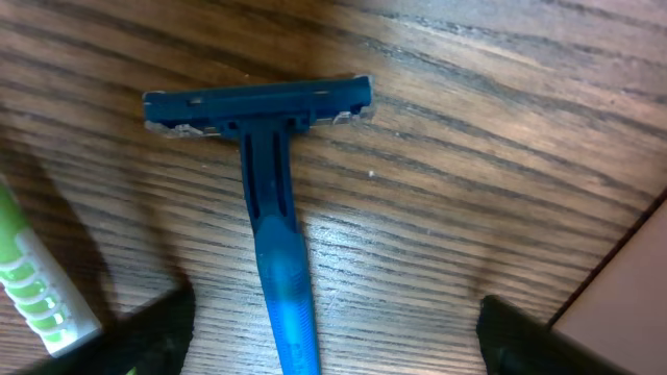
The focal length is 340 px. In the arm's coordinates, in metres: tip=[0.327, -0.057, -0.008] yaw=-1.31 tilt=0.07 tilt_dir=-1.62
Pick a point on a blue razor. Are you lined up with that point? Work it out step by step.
Blue razor: pixel (253, 115)
Spot straight below the gripper: (330, 300)
Offset right in the image ≈ -0.015 m
Offset up in the image ≈ 0.057 m
Image right, in the arm's axes = (cos(yaw), sin(yaw)) = (cos(-1.31), sin(-1.31)) = (0.258, -0.966)
Image up, in the arm's axes = (-sin(yaw), cos(yaw)) = (0.966, 0.258)
Move = offset right × image right + offset up × image up = -0.015 × (0.258, -0.966) + 0.057 × (0.966, 0.258) = (0.051, 0.029) m
Target = tip + move = (0.327, -0.057) + (0.051, 0.029) = (0.378, -0.028) m
Distance to move = √(0.051² + 0.029²) = 0.059 m
Lined up (within 0.02 m)? 0.059 ≥ 0.02, so no
